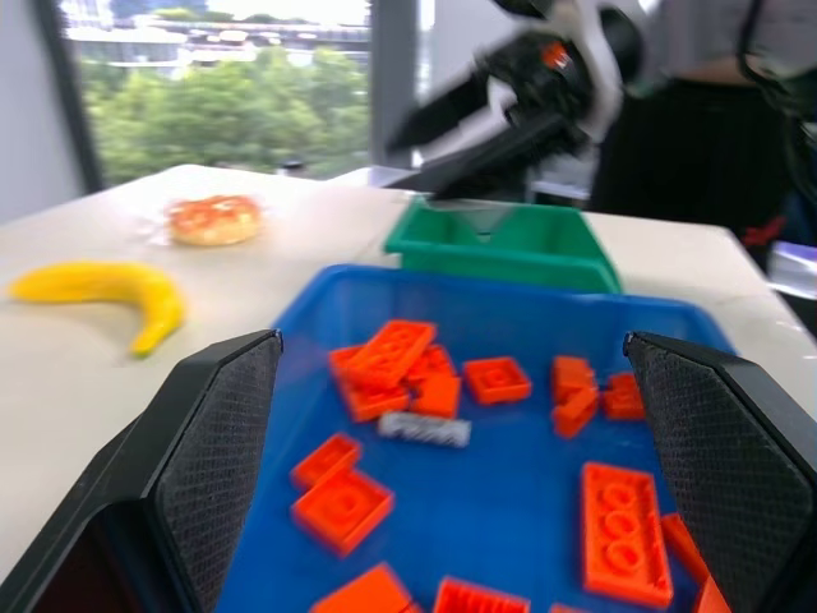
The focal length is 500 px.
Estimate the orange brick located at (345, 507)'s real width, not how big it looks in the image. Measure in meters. 0.033
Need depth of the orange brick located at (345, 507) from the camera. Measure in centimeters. 22.0
